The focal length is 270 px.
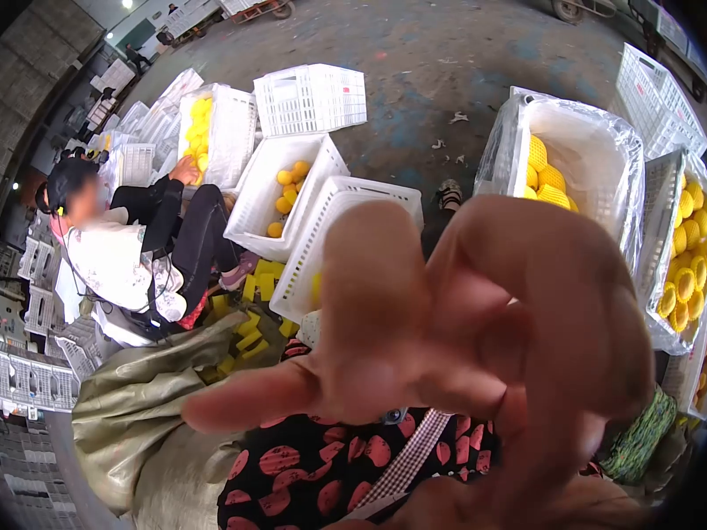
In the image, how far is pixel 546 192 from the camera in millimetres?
484

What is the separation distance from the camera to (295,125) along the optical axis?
871mm

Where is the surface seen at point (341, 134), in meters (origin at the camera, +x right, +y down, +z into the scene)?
(-0.046, -0.594, 1.138)

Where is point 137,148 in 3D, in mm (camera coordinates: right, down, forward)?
(-1343, -728, 1184)

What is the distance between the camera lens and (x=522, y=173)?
1.436ft

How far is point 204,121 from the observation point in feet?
2.867

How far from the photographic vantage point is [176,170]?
2.767 ft

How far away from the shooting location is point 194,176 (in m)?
0.837

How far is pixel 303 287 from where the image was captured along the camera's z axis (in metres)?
0.825

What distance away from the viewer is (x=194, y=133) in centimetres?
92.8

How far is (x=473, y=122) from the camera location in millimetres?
1000
